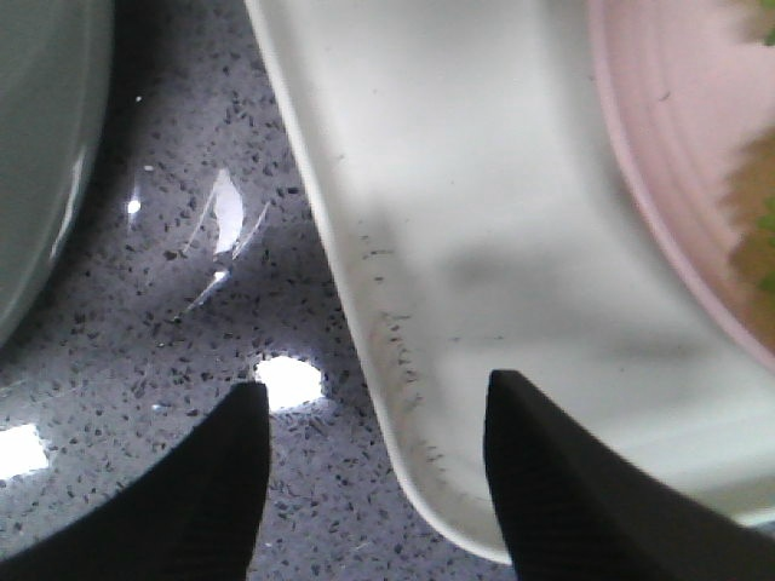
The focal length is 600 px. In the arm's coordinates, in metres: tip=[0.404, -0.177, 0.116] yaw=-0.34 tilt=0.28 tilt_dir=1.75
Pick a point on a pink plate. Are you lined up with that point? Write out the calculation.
Pink plate: at (684, 69)
Spot straight below the gripper: (388, 371)
Offset right in the image ≈ 0.063 m
Offset up in the image ≈ 0.071 m
Image right, in the arm's axes = (cos(yaw), sin(yaw)) = (cos(-0.34), sin(-0.34)) = (0.943, -0.333)
Image up, in the arm's axes = (-sin(yaw), cos(yaw)) = (0.333, 0.943)
Move = offset right * image right + offset up * image up = 0.063 * (0.943, -0.333) + 0.071 * (0.333, 0.943) = (0.083, 0.046) m
Target = tip + move = (0.404, -0.177) + (0.083, 0.046) = (0.487, -0.131) m
Distance to move = sqrt(0.083^2 + 0.046^2) = 0.095 m
Lined up (within 0.02 m)? 0.095 >= 0.02, so no
